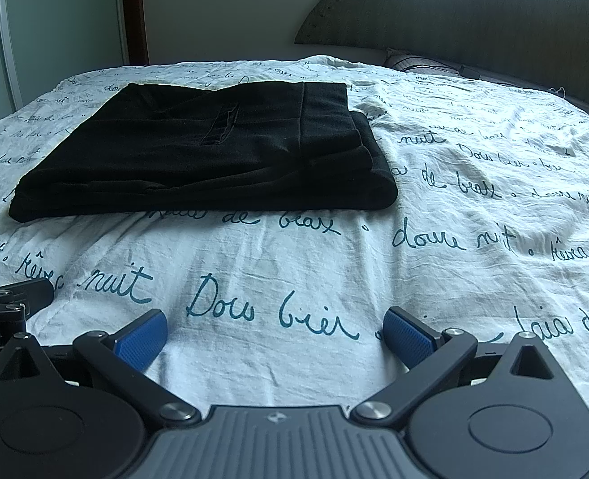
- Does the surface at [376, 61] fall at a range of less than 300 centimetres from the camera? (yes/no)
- yes
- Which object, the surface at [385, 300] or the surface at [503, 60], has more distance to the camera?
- the surface at [503, 60]
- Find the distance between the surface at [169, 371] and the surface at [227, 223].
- 8.7 centimetres
